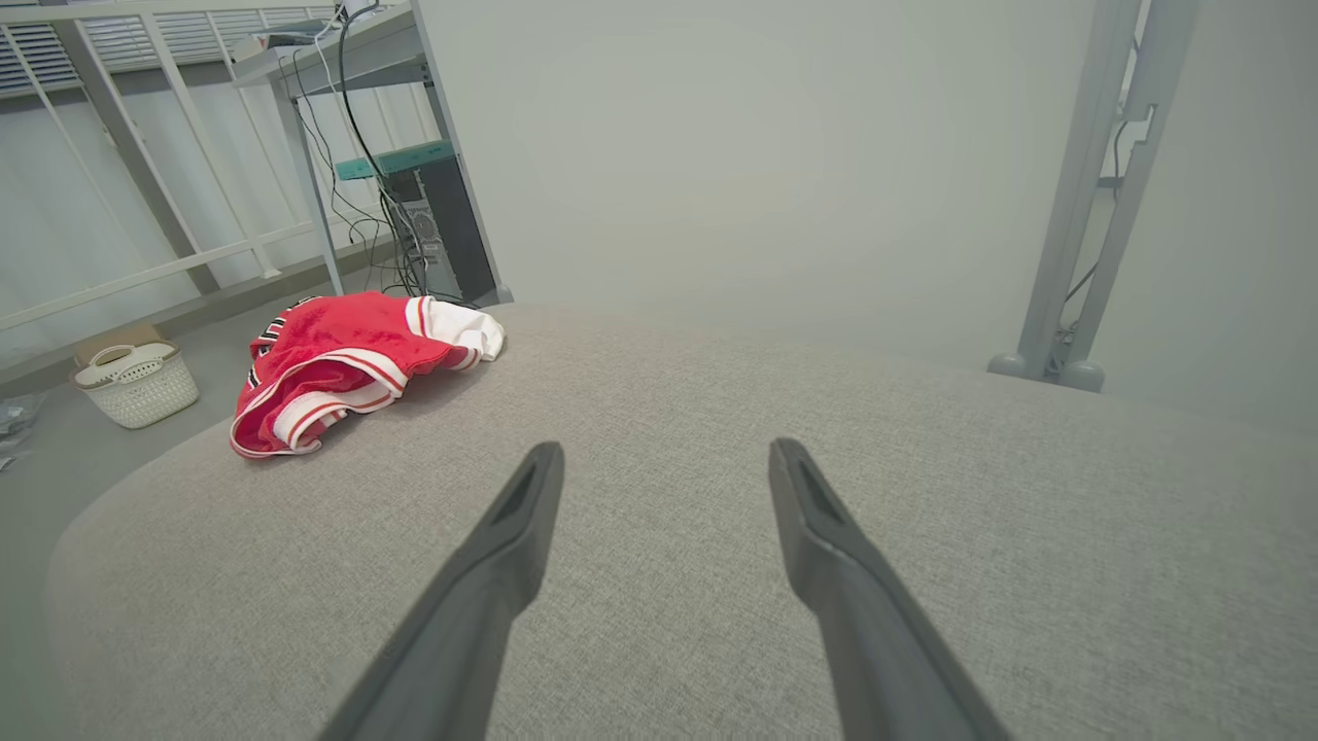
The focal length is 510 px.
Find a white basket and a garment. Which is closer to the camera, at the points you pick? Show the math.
White basket: pixel (139, 387), depth ≈ 134.4 cm
Garment: pixel (345, 346), depth ≈ 37.4 cm
Depths: 37.4 < 134.4
Closer to the camera: garment
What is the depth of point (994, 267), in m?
0.564
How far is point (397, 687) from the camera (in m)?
0.057
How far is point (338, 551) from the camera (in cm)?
27.0
